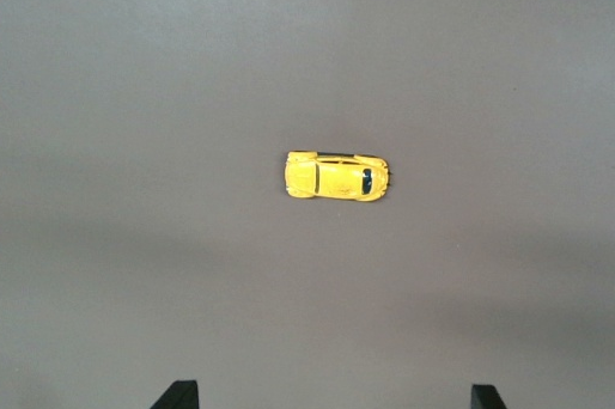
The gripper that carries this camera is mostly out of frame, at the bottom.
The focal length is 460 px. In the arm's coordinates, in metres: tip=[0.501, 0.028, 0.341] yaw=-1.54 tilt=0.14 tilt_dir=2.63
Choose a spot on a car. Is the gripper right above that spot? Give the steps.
Car: at (336, 176)
Spot straight below the gripper: (379, 204)
Error right in the picture ≈ -0.040 m
Error up in the picture ≈ 0.035 m
Picture right, in the arm's axes = (cos(yaw), sin(yaw)) = (cos(-1.54), sin(-1.54)) = (0.031, -1.000)
Picture up, in the arm's axes = (-sin(yaw), cos(yaw)) = (1.000, 0.031)
Move = error right * picture right + error up * picture up = -0.040 * (0.031, -1.000) + 0.035 * (1.000, 0.031) = (0.034, 0.041) m
Goal = tip + move = (0.501, 0.028) + (0.034, 0.041) = (0.535, 0.069) m
Distance to move = sqrt(0.034^2 + 0.041^2) = 0.053 m
Lined up (within 0.02 m)? 0.053 >= 0.02, so no
